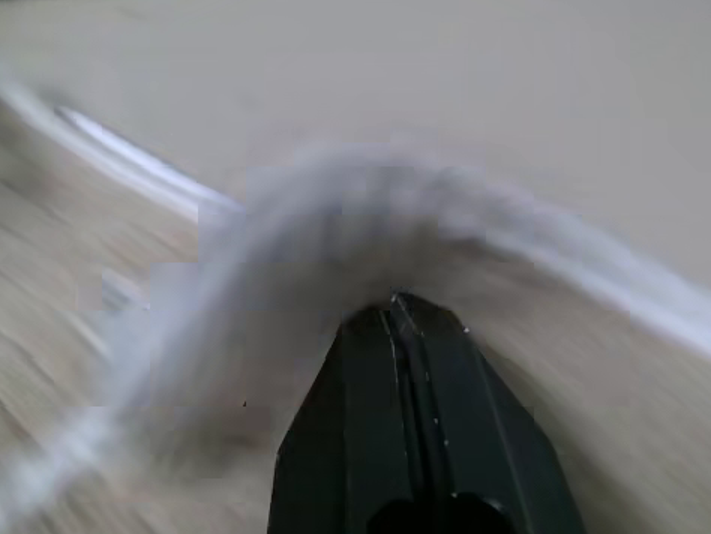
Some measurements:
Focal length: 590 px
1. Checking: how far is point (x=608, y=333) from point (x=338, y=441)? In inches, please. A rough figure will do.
3 in.
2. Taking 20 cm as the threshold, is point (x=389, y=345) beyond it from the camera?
No.
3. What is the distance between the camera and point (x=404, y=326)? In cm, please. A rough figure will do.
8 cm.
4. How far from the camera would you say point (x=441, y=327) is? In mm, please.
81 mm.
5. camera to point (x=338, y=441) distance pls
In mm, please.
64 mm.
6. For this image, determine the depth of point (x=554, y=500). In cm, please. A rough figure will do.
6 cm.
